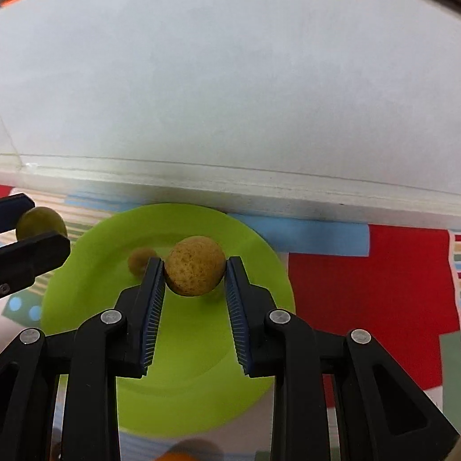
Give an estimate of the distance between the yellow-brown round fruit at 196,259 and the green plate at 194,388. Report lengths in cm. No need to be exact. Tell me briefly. Estimated: 13 cm.
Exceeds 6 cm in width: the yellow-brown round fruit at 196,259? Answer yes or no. no
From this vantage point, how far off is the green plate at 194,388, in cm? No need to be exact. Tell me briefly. Maybe 17 cm.
